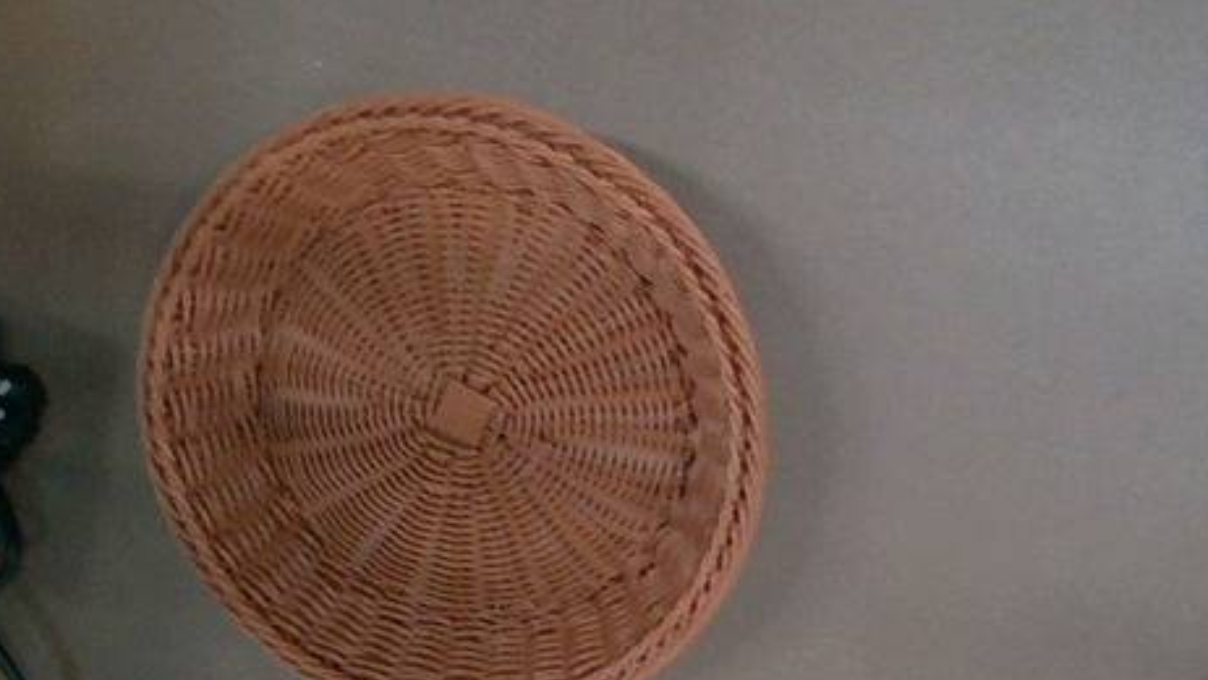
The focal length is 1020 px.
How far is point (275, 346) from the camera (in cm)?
50.1
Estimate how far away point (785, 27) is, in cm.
45.3
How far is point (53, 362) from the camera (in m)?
0.53
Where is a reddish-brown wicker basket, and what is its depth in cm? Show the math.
Location: (453, 391)
Endpoints: (142, 411), (764, 411)
Size in the image = 764 - 142 = 622 px
True size ~ 28.9 cm
Depth = focal length * true size / size in the image = 1020 * 28.9 / 622 = 47.4 cm
